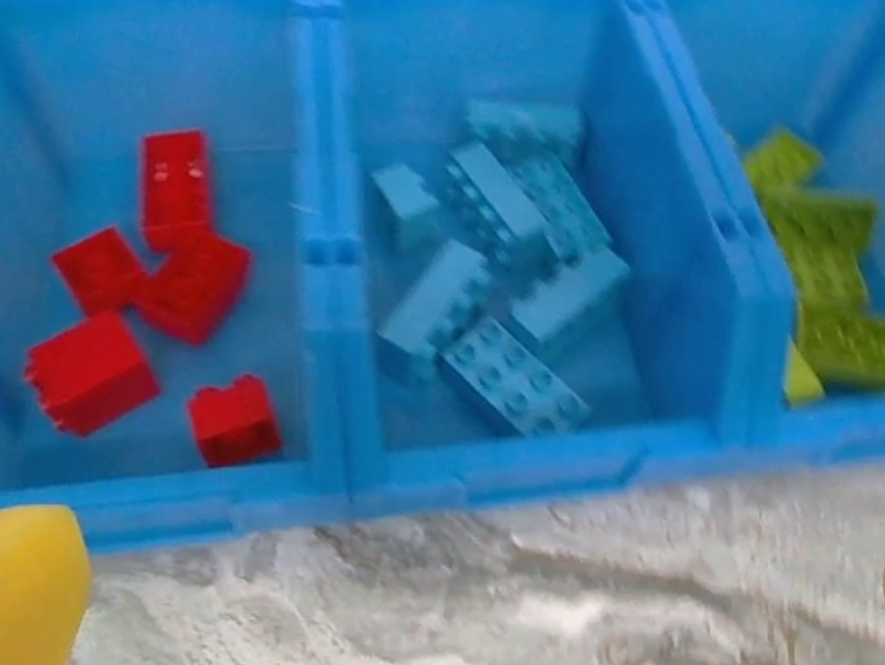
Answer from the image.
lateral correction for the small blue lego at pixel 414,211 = Left
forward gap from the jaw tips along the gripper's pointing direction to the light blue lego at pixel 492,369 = 0.233 meters
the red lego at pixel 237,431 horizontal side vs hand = Left
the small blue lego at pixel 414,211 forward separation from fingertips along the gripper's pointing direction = 0.296 meters
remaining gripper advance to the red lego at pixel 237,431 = 0.191 meters
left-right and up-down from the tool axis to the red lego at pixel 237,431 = Left by 0.098 meters, down by 0.134 meters
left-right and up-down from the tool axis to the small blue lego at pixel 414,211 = Left by 0.033 meters, down by 0.083 meters
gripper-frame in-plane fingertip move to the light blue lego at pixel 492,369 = Right by 0.005 meters, down by 0.132 meters
